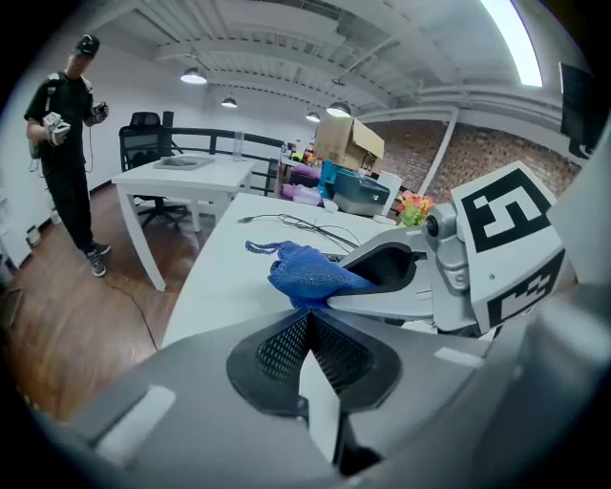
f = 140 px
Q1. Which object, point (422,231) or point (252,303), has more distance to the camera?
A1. point (252,303)

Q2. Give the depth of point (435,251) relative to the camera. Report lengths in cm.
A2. 9.1

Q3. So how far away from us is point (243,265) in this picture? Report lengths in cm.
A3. 20.7

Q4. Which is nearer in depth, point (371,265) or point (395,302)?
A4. point (395,302)

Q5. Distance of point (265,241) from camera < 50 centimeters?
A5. Yes

